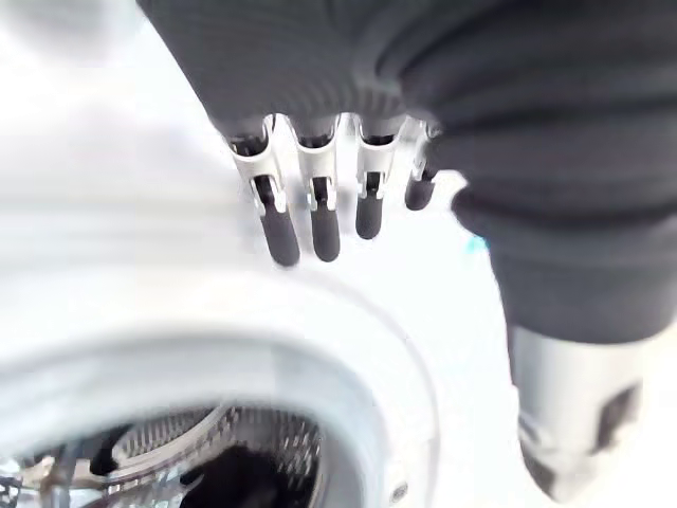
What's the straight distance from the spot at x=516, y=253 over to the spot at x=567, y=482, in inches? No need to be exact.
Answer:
3 in.
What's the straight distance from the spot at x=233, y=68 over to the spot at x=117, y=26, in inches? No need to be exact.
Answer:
3 in.
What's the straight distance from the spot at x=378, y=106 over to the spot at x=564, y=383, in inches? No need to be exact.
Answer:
3 in.
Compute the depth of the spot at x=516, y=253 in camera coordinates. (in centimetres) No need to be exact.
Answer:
7 cm.
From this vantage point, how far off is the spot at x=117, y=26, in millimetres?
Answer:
105 mm.
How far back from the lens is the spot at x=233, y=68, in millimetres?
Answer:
69 mm.
